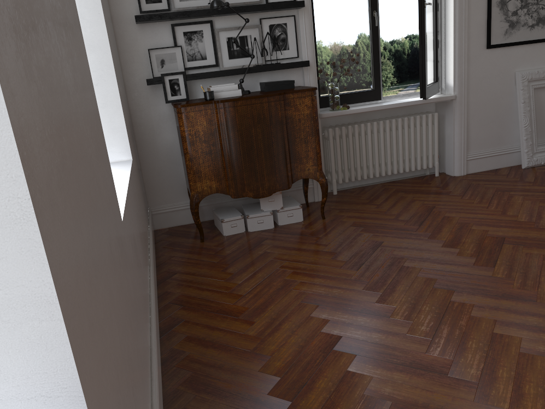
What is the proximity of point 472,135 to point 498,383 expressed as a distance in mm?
3846

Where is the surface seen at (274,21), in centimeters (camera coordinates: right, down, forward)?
(2, -171, 456)

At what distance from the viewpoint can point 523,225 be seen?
152 inches

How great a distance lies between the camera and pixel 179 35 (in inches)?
173

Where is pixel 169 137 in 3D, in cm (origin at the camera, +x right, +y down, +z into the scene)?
(-98, -64, 462)

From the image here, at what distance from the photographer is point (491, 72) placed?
528cm

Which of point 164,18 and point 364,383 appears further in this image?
point 164,18

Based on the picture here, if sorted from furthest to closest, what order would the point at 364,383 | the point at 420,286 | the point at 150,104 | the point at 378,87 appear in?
1. the point at 378,87
2. the point at 150,104
3. the point at 420,286
4. the point at 364,383

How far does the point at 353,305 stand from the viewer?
2.92 m

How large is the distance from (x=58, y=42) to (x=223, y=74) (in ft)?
10.6

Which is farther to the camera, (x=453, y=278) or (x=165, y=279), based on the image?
(x=165, y=279)

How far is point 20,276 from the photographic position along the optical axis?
782 mm

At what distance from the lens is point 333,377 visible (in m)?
2.29

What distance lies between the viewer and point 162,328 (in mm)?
2915

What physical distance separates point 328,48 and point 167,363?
12.1 feet

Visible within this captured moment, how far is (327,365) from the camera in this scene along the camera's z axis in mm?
2383

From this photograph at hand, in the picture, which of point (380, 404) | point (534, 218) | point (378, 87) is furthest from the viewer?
point (378, 87)

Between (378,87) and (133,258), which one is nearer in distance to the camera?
(133,258)

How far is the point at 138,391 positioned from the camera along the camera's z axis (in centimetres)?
158

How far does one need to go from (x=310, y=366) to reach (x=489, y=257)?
1.69 meters

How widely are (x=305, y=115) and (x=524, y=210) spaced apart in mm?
2068

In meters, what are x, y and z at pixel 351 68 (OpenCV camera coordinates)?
(0.84, -1.44, 5.18)

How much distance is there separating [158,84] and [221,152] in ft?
3.19
